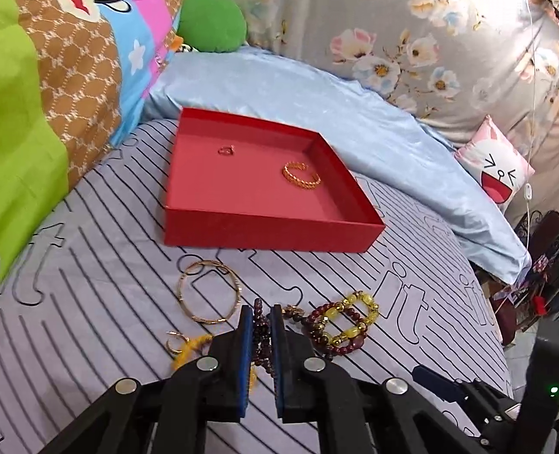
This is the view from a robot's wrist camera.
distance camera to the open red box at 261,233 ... 25.5cm
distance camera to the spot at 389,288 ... 30.4cm
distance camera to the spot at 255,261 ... 26.4cm
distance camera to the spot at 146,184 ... 28.5cm
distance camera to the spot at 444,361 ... 24.9cm
